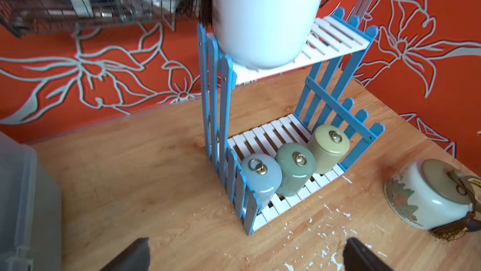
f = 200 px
### How far is the olive canister near (294, 156) laterally from where the fingertips are?
A) left 97 millimetres
B) right 97 millimetres
B)

### If the hand keeps moving straight where it points, how far until the fingertips are level with the olive canister near (294, 156)?
A) 438 millimetres
B) 256 millimetres
C) 1275 millimetres
D) 747 millimetres
B)

